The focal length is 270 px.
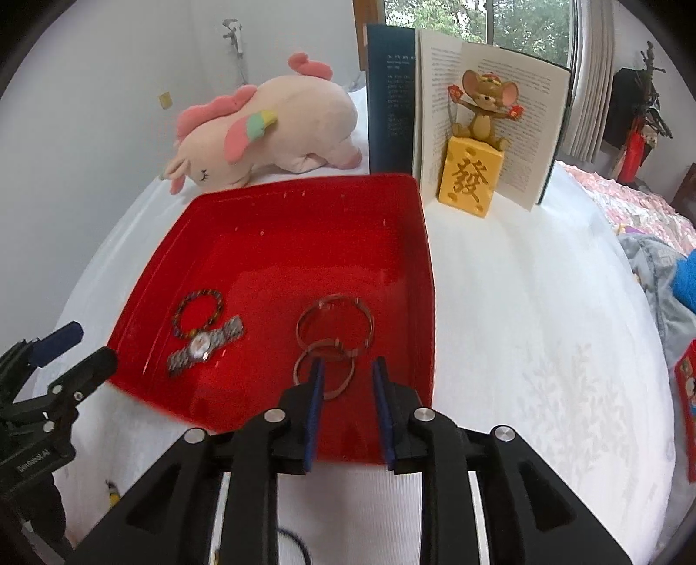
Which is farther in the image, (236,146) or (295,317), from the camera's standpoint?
(236,146)

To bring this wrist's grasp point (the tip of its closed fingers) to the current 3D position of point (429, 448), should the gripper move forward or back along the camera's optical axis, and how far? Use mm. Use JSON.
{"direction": "back", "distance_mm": 64}

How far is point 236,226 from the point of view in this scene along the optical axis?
0.993ft

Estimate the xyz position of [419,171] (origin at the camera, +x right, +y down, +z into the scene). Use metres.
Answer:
(0.076, -0.134, 0.255)

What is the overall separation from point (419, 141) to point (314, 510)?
32.6 cm

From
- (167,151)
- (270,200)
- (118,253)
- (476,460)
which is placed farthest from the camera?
(167,151)

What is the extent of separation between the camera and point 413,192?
21.6 centimetres

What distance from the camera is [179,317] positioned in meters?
0.246

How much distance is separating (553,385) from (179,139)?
1.762ft

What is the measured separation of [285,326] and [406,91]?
0.903 feet

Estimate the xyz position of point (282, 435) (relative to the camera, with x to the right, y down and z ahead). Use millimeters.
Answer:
(-20, 43, 72)

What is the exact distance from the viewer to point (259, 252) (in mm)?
289

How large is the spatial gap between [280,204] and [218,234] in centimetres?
10.4

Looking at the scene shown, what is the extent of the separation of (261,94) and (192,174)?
0.152 m

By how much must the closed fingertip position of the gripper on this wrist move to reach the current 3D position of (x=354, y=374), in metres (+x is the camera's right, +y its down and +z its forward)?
(0.004, 0.023, 0.067)

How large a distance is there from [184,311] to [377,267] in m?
0.210

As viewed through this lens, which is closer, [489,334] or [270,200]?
[489,334]

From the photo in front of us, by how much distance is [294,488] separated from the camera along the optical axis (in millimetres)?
149

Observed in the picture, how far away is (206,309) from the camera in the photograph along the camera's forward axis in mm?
250

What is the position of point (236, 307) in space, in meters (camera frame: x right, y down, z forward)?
(-0.108, 0.011, 0.247)

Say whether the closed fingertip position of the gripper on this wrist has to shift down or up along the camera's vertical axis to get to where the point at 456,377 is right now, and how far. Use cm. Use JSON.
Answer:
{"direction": "down", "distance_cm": 2.5}

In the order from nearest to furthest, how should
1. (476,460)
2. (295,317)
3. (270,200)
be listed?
1. (476,460)
2. (295,317)
3. (270,200)

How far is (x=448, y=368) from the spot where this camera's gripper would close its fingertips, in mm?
98

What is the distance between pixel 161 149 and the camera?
100.8 cm

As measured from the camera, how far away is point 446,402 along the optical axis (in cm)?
17.3

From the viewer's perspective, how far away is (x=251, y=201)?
0.271 meters

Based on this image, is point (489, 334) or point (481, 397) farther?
point (489, 334)
